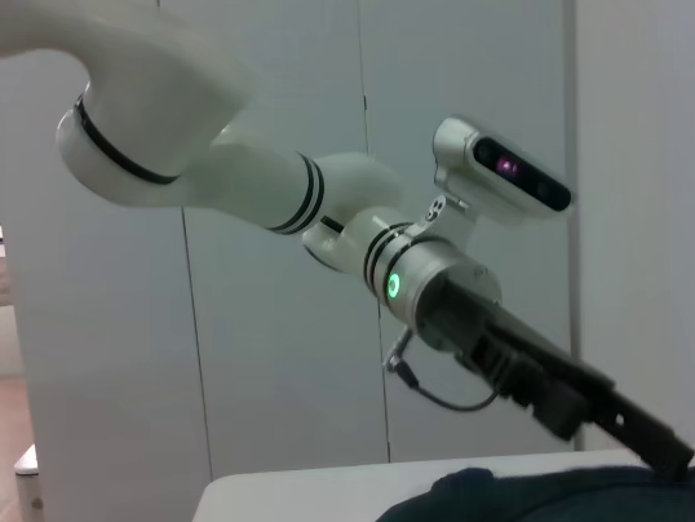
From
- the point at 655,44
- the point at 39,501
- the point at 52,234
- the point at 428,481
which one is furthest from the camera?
the point at 39,501

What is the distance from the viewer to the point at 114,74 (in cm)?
45.7

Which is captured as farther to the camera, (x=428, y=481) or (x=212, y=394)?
(x=212, y=394)

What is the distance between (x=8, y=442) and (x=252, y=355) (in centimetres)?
156.9

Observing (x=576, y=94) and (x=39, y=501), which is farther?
(x=39, y=501)

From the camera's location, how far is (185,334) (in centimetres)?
142.4

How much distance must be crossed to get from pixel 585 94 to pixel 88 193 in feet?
2.735

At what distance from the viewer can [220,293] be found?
1.398 metres

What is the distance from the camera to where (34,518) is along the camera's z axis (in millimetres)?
1927

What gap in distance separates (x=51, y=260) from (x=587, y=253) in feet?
3.007

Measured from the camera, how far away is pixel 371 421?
144.0cm

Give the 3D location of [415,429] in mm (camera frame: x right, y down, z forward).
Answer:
(124, 308, 1427)

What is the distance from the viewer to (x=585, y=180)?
1.204m

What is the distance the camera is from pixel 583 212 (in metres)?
1.234

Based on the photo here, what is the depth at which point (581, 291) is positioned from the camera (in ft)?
4.150

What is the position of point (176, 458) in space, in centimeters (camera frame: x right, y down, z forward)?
(-32.1, 37.1, 148.8)

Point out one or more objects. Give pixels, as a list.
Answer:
- bag (563,520)

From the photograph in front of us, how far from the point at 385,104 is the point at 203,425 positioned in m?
0.683
